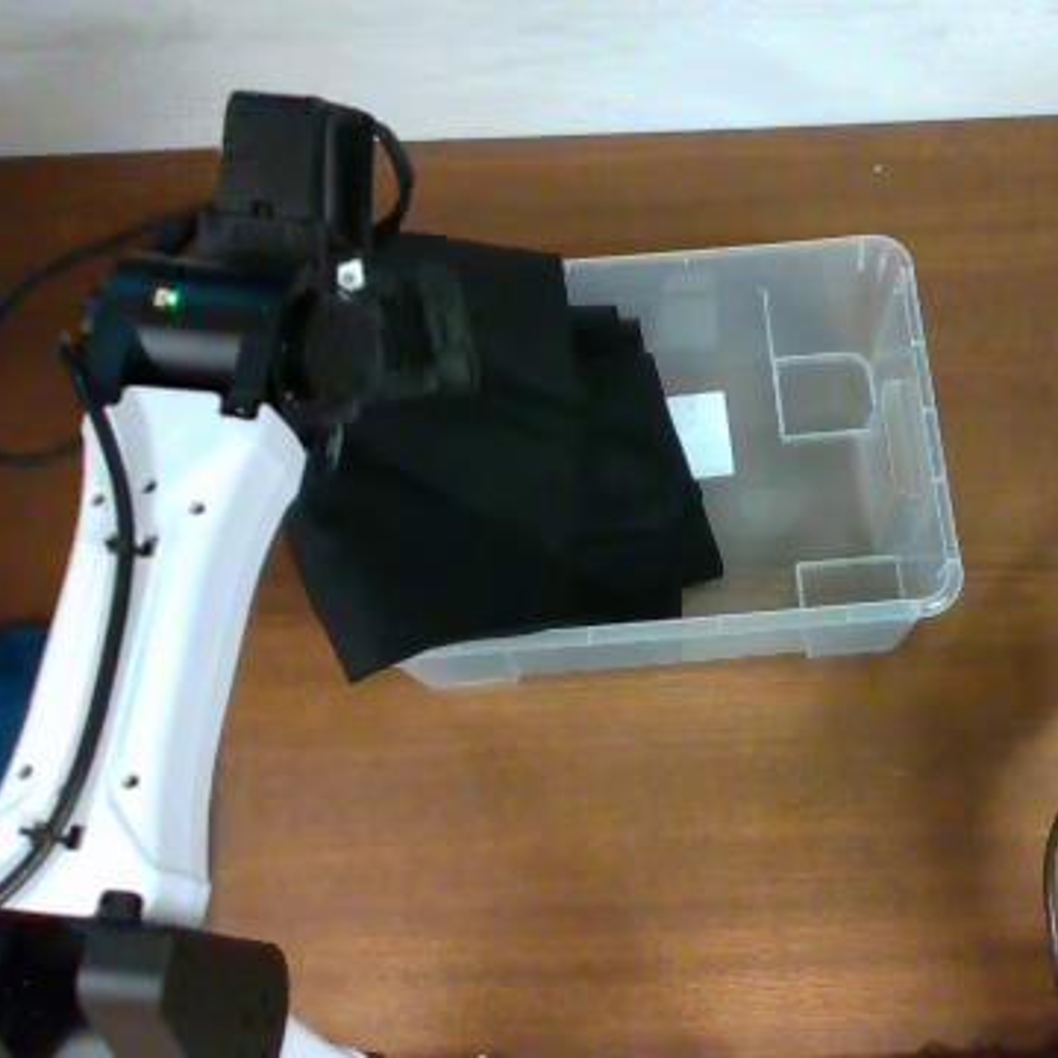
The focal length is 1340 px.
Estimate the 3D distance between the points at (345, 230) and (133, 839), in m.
0.265
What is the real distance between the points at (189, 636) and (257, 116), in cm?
21.6
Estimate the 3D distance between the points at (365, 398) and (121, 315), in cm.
19.2
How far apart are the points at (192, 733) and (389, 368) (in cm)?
26.4
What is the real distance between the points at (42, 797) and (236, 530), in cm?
10.6
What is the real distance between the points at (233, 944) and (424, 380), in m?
0.309
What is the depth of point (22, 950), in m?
0.464
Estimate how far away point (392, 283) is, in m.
0.662
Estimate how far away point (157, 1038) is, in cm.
41.2
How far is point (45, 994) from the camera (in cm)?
45.5
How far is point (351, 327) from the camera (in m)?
0.534
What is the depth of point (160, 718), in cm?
43.2
